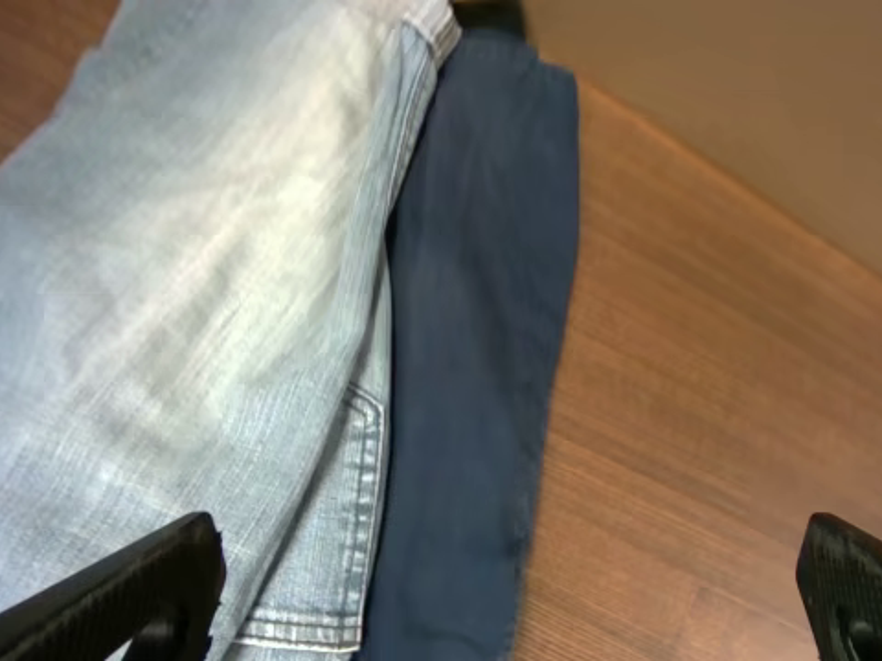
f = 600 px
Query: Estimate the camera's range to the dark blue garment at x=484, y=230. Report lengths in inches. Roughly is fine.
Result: Approximately 13 inches
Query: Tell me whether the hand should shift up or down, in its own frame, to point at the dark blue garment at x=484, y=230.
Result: Down
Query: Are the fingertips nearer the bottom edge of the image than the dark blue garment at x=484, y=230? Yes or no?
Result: Yes
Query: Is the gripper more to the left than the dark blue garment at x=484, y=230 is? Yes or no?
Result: No
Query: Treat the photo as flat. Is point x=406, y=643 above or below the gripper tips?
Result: Below
